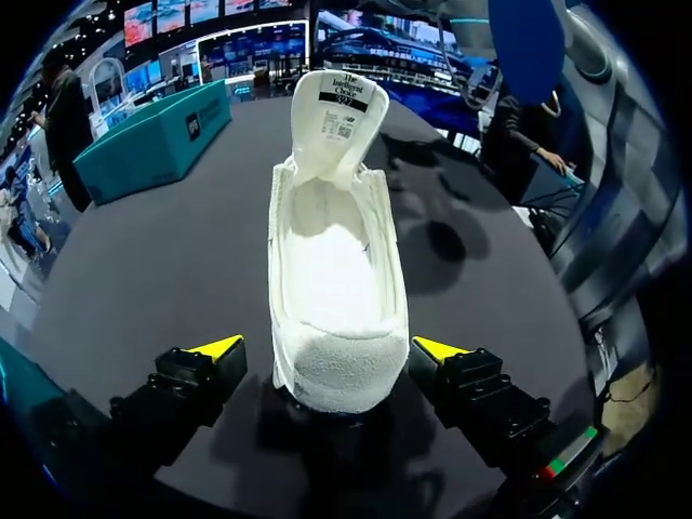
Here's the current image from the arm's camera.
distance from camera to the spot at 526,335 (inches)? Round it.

7

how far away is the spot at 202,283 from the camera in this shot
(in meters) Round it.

0.21

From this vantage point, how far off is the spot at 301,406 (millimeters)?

150

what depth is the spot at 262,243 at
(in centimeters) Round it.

25

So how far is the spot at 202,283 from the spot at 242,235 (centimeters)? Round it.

8

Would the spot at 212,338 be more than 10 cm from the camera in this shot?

yes

